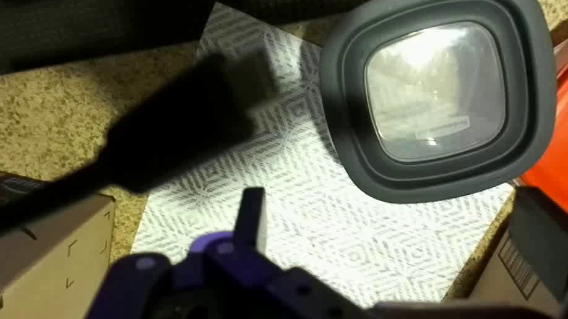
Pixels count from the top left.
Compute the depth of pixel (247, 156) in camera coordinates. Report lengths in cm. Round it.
49 centimeters
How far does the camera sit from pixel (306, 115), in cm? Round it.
47 centimeters
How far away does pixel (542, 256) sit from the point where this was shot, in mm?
136 millimeters
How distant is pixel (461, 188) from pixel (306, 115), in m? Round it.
0.17 meters
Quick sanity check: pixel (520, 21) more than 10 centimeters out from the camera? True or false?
true
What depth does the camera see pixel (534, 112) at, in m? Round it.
0.35 meters
